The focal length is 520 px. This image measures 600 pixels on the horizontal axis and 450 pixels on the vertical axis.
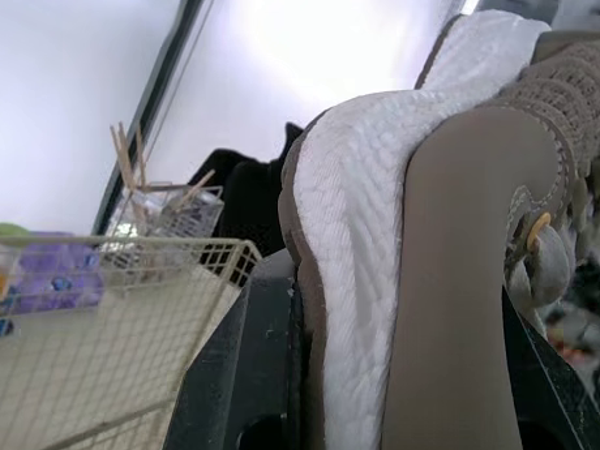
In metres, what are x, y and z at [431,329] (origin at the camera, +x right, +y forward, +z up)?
(0.016, 0.061, -0.012)

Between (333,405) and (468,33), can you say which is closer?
(333,405)

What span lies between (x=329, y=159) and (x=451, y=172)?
0.055ft

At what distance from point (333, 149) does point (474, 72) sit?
58 mm

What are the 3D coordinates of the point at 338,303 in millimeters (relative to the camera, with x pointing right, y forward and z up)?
(5, 66, -10)

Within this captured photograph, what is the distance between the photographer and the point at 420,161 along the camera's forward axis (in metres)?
0.07

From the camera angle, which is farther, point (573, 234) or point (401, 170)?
point (573, 234)

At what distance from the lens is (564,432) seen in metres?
0.06

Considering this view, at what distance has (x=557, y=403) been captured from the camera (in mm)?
60

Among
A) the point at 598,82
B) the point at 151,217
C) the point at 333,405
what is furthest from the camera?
the point at 151,217

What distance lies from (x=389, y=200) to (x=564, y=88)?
0.210ft

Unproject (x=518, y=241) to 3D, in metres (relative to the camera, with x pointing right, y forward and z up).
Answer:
(0.040, 0.092, -0.003)

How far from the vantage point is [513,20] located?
0.444 ft

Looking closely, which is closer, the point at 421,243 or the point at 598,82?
the point at 421,243

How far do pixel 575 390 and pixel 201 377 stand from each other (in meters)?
0.04

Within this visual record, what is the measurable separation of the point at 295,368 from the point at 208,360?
1.1cm

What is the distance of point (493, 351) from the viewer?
0.06 metres

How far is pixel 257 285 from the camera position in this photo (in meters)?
0.07

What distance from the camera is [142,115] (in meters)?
1.05

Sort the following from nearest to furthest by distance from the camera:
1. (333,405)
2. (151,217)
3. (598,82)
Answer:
(333,405) < (598,82) < (151,217)

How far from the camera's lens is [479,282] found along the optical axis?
6.3 centimetres

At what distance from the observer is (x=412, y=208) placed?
0.227 feet

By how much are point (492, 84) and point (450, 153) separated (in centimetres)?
5.0
